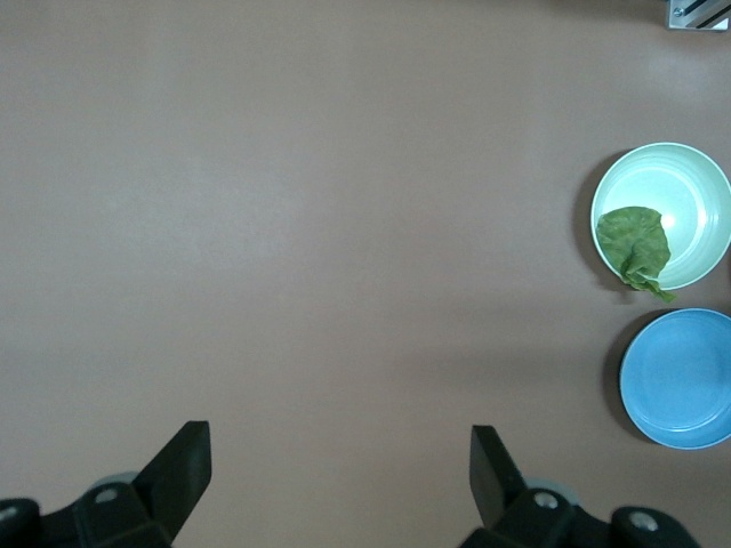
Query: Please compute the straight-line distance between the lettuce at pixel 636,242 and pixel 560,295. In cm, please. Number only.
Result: 12.6
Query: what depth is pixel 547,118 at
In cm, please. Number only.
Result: 60.7
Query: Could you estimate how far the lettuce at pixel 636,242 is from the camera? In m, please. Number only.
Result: 0.607
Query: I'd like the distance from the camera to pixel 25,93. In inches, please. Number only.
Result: 23.1
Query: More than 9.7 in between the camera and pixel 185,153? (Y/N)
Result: Y
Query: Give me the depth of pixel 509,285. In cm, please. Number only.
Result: 61.6
